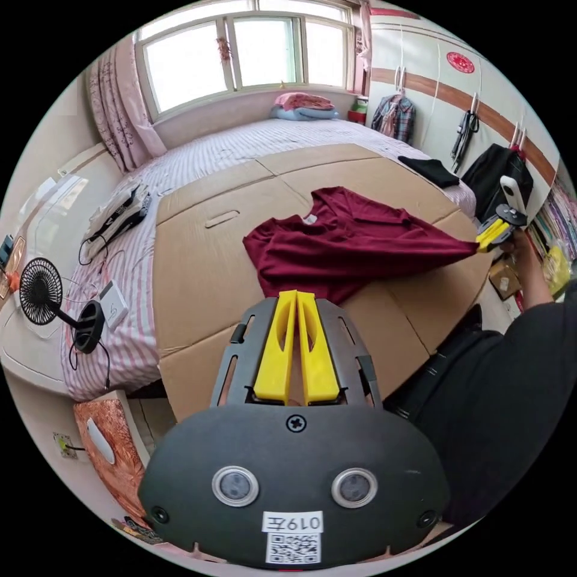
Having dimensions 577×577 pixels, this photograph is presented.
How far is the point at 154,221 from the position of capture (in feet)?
1.690

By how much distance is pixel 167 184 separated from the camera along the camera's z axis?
68.1cm

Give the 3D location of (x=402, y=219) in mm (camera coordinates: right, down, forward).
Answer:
(326, -213, 404)

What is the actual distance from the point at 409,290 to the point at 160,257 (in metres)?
0.660

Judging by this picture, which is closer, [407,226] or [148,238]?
[407,226]

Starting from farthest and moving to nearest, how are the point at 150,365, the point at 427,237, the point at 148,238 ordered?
the point at 148,238, the point at 427,237, the point at 150,365

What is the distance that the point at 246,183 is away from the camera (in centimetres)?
54.7

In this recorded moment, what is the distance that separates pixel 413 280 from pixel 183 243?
61.1cm

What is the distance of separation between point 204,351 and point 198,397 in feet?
0.284

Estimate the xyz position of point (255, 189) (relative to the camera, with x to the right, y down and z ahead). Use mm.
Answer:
(-126, -358, 522)

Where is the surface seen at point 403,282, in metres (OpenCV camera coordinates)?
(0.251, -0.021, 0.329)

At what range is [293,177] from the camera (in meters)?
0.550

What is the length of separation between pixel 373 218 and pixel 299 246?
24.3 cm

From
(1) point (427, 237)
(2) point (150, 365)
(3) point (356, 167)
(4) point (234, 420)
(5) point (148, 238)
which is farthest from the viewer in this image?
(3) point (356, 167)

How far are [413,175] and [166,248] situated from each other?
1088mm

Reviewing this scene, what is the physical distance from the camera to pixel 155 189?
0.681 m

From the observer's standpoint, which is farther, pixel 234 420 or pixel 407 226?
pixel 407 226

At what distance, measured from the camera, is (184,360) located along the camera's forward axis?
0.272 m

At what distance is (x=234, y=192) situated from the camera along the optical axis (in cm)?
52.3

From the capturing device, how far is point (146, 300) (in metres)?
0.350

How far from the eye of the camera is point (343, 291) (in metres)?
0.318

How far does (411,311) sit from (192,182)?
3.126 ft
